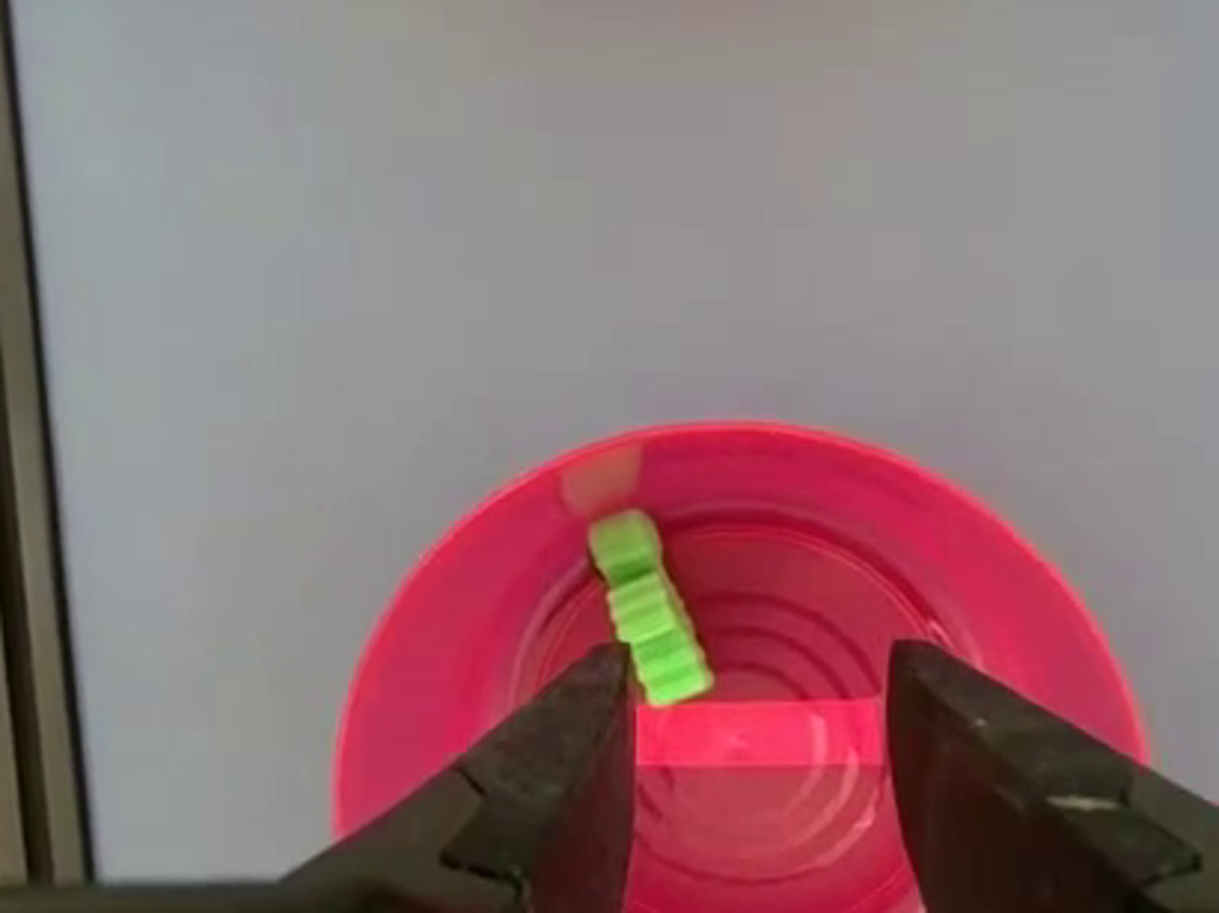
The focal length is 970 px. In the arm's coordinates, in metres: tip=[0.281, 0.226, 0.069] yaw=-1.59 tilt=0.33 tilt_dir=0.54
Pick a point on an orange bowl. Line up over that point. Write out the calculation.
Orange bowl: pixel (735, 706)
Where the gripper would land: (803, 594)
Gap right in the picture ≈ -0.012 m
Gap up in the picture ≈ -0.020 m
Picture right, in the arm's axes = (cos(yaw), sin(yaw)) = (cos(-1.59), sin(-1.59)) = (-0.019, -1.000)
Picture up, in the arm's axes = (-sin(yaw), cos(yaw)) = (1.000, -0.019)
Move = gap right × picture right + gap up × picture up = -0.012 × (-0.019, -1.000) + (-0.020) × (1.000, -0.019) = (-0.020, 0.012) m
Target = tip + move = (0.281, 0.226) + (-0.020, 0.012) = (0.261, 0.238) m
Distance to move = √((-0.020)² + 0.012²) = 0.023 m
Already lined up (within 0.02 m)? 0.023 ≥ 0.02, so no
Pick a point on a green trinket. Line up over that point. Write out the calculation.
Green trinket: pixel (649, 611)
Where the gripper would land: (803, 594)
Gap right in the picture ≈ -0.025 m
Gap up in the picture ≈ 0.000 m
Picture right, in the arm's axes = (cos(yaw), sin(yaw)) = (cos(-1.59), sin(-1.59)) = (-0.019, -1.000)
Picture up, in the arm's axes = (-sin(yaw), cos(yaw)) = (1.000, -0.019)
Move = gap right × picture right + gap up × picture up = -0.025 × (-0.019, -1.000) + 0.000 × (1.000, -0.019) = (0.000, 0.025) m
Target = tip + move = (0.281, 0.226) + (0.000, 0.025) = (0.281, 0.251) m
Distance to move = √(0.000² + 0.025²) = 0.025 m
Already lined up (within 0.02 m)? 0.025 ≥ 0.02, so no
